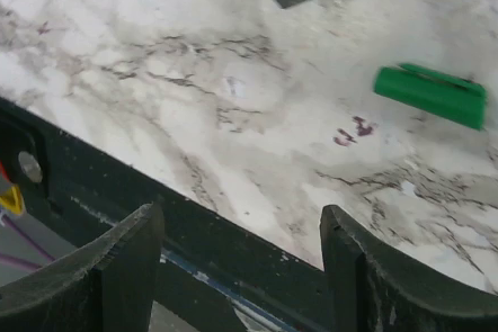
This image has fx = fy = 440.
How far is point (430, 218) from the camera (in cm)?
19.4
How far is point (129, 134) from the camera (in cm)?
28.7
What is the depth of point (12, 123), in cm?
35.5
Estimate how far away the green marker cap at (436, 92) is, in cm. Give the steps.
Actual size ≈ 3.9 cm
Edge pixels: (378, 73), (484, 108)
Apparent size = √((484 - 378)² + (108 - 73)²) = 112 px
Depth = focal length · actual size / apparent size = 440 · 3.9 / 112 = 15.3 cm
